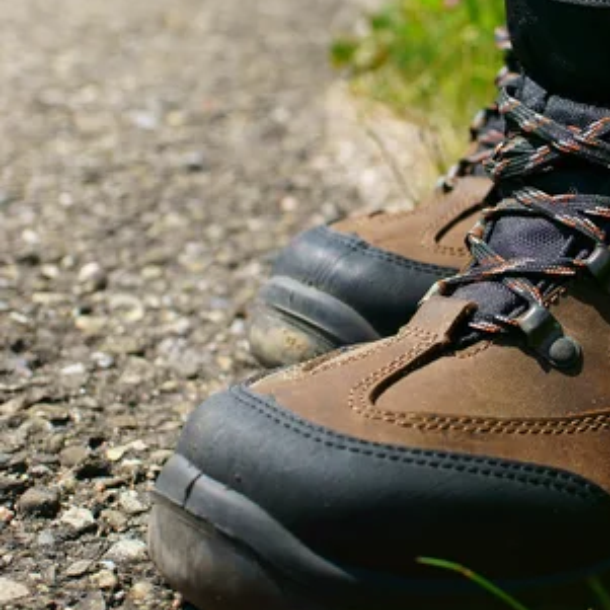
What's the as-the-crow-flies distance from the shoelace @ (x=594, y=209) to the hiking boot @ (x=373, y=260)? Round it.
14 centimeters
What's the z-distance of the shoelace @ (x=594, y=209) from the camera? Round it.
71 centimeters
